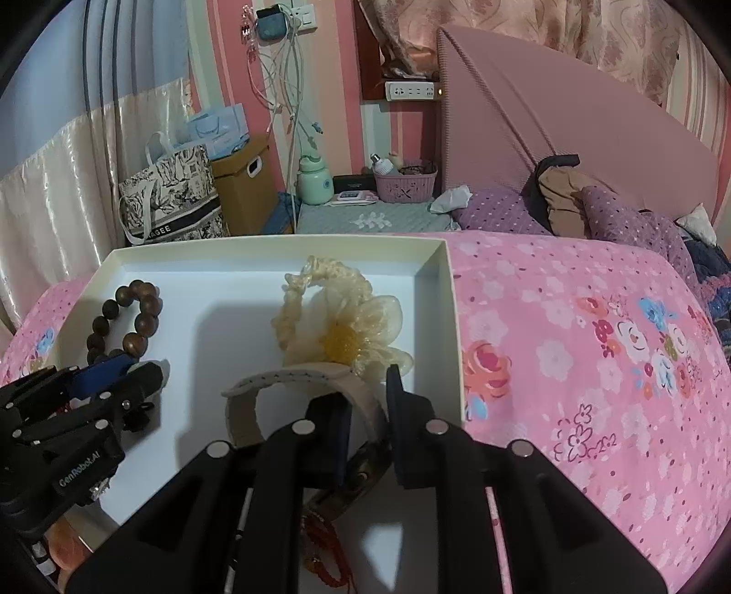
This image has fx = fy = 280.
Say how far the pink floral bedsheet at pixel (594,366) is from the nightstand at pixel (375,220).
Options: 17.2 inches | 10.6 inches | 6.5 inches | 28.2 inches
Answer:
28.2 inches
Which has the larger depth value, the spot at pixel (475,475) or the cream flower scrunchie at pixel (338,320)?
Options: the spot at pixel (475,475) | the cream flower scrunchie at pixel (338,320)
Answer:
the cream flower scrunchie at pixel (338,320)
distance from the cream flower scrunchie at pixel (338,320) to the spot at pixel (423,501)?
Options: 3.9 inches | 7.0 inches
Answer:
3.9 inches
I need the actual distance from the spot at pixel (589,196) to the beige strap at pixel (294,377), not the on-screen one.
Options: 33.3 inches | 62.6 inches
Answer:
33.3 inches
How far into the scene is the nightstand at pixel (375,220), counting from the camera?
Options: 15.6 inches | 60.5 inches | 30.7 inches
Answer:
30.7 inches
What depth does the camera see the pink floral bedsheet at pixel (594,366) at?
Options: 15.9 inches | 5.0 inches | 28.4 inches | 8.9 inches
Answer:
5.0 inches
